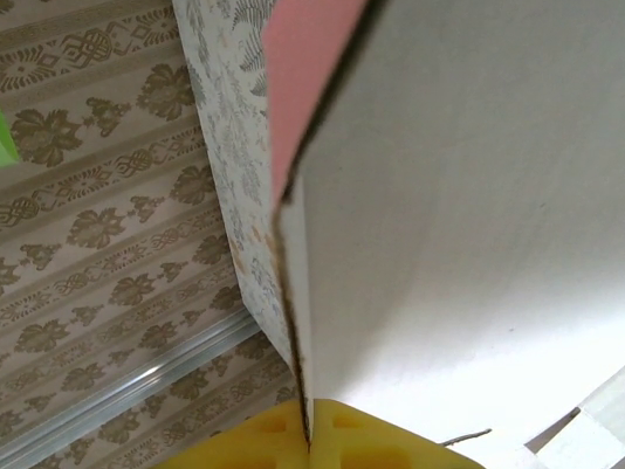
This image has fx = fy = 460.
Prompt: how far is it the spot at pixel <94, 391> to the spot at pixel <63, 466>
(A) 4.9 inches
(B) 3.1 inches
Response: (A) 4.9 inches

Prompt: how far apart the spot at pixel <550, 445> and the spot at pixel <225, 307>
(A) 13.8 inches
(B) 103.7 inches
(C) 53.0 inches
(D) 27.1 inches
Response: (D) 27.1 inches

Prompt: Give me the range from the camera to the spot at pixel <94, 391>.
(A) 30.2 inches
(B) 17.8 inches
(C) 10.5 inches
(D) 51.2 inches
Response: (A) 30.2 inches

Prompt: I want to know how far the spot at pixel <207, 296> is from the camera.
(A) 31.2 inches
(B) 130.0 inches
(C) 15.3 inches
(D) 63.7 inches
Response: (A) 31.2 inches

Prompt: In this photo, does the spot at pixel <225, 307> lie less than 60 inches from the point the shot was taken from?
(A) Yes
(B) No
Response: (A) Yes

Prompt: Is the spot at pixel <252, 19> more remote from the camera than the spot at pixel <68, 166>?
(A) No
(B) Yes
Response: (A) No

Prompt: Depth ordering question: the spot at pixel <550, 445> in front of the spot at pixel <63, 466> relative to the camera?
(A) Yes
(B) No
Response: (A) Yes

